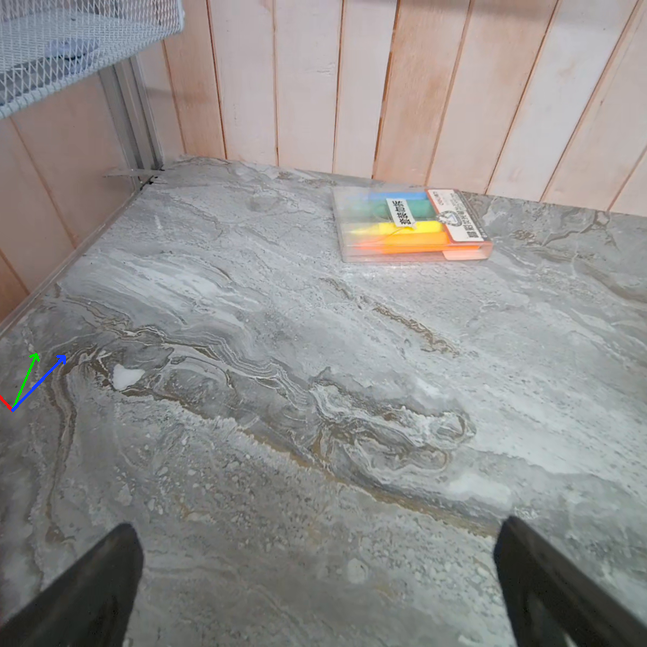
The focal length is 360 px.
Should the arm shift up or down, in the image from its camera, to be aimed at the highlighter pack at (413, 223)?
Up.

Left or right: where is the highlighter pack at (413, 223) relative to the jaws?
Right.

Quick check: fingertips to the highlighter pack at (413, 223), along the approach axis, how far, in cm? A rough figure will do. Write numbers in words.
Twenty-eight centimetres.

